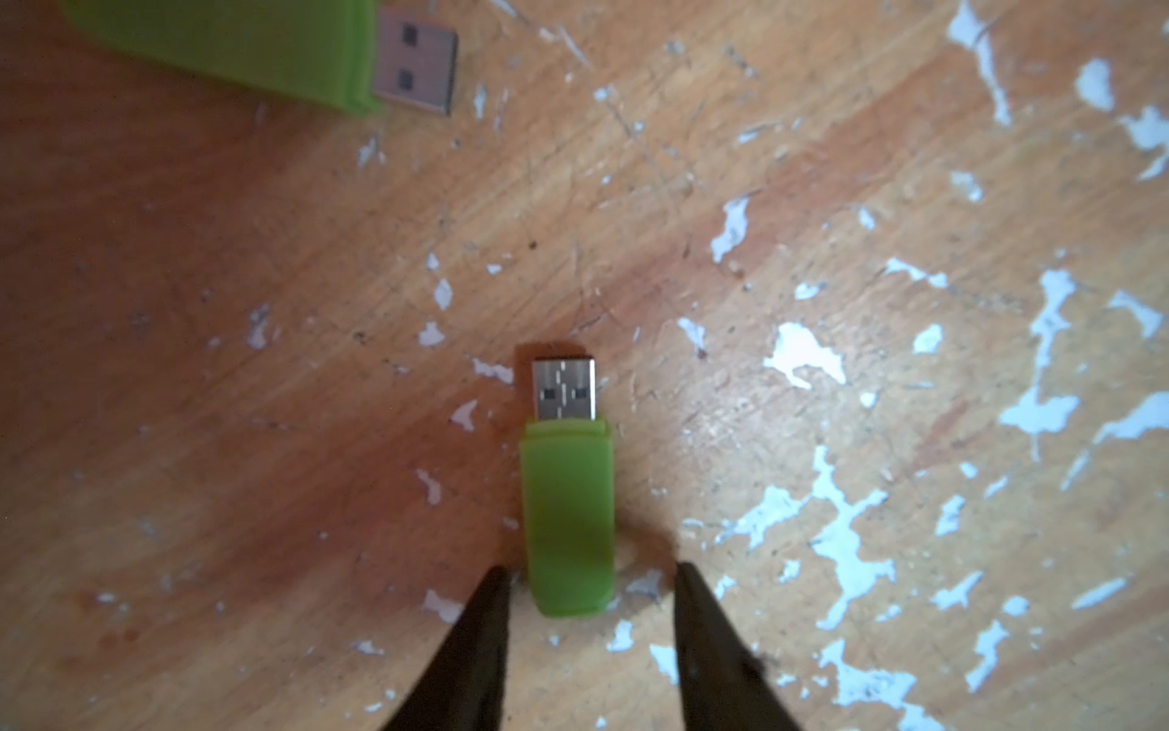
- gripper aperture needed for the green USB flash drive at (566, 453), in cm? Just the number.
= 1.8
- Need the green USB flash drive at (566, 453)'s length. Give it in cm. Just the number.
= 5.2
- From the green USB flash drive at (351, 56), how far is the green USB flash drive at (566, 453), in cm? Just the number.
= 7.0
